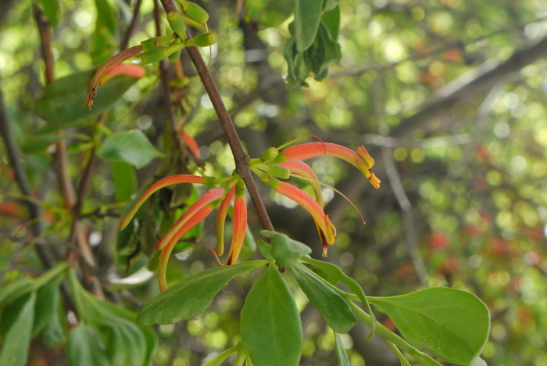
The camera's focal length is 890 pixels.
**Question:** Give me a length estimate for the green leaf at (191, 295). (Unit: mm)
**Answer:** 47 mm

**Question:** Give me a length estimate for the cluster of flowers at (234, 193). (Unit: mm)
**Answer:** 89 mm

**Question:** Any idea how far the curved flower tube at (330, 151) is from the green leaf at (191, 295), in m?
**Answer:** 0.071 m

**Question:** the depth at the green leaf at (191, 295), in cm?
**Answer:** 29.5 cm

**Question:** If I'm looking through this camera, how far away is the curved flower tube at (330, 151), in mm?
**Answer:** 315 mm

